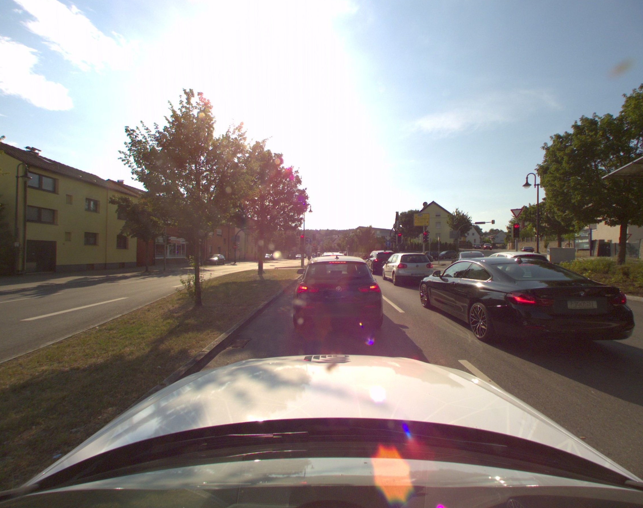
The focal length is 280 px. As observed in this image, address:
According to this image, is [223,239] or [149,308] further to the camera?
[223,239]

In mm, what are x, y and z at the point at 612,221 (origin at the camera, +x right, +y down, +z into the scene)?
(13794, -1527, 13026)

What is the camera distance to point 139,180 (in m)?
5.85

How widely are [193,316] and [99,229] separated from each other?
24035 millimetres

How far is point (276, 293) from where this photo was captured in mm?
9571

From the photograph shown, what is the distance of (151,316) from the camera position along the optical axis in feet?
19.9

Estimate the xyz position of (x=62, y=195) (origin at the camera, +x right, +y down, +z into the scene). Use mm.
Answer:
(-18825, -4176, 20097)

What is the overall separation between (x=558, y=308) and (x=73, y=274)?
1032 inches

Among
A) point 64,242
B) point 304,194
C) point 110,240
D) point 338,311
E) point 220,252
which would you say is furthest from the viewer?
point 220,252

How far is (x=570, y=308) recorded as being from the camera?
12.6 feet

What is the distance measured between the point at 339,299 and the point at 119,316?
5.07 meters

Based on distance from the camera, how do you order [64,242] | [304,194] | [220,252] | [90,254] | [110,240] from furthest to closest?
[220,252]
[110,240]
[90,254]
[64,242]
[304,194]

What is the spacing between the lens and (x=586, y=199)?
40.8ft

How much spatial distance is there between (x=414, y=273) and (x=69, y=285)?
1696 centimetres

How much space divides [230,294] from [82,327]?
13.0ft

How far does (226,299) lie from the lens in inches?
324

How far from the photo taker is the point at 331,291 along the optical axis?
504 centimetres

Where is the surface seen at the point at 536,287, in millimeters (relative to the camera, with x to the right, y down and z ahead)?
(2968, 459, 3816)

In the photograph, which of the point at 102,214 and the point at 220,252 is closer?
the point at 102,214

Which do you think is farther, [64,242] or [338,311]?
[64,242]

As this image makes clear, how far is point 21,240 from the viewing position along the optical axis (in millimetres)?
17529

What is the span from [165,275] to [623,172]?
2534 cm

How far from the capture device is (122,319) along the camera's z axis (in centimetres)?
595
